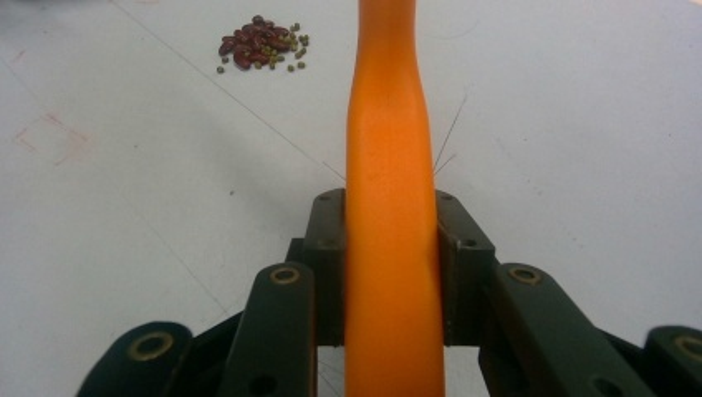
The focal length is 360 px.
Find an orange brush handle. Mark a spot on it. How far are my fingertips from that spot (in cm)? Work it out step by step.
Where the fingertips would meet: pixel (378, 219), depth ~ 11.2 cm
Orange brush handle: pixel (393, 285), depth ~ 7.9 cm
Ahead = object depth - fingertip depth = 7.9 - 11.2 = -3.3 cm
Right of the fingertips ~ 0.0 cm
Down from the fingertips ~ 1.3 cm
Straight-line distance = sqrt(ahead**2 + right**2 + down**2) = sqrt((-3.3)**2 + 0.0**2 + 1.3**2) = 3.5 cm
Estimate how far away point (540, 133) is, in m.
0.22
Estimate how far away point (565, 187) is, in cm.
20.6
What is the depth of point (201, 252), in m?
0.19
